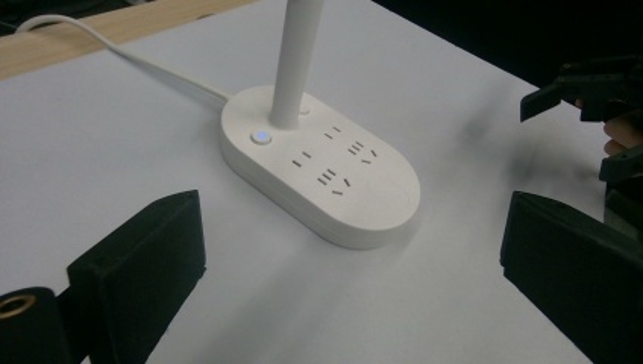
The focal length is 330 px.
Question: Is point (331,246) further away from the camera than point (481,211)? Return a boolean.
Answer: false

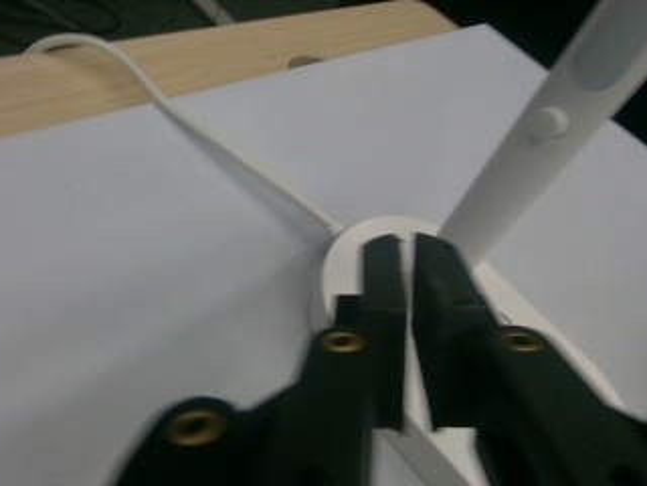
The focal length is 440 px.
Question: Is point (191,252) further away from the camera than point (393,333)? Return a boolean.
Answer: true

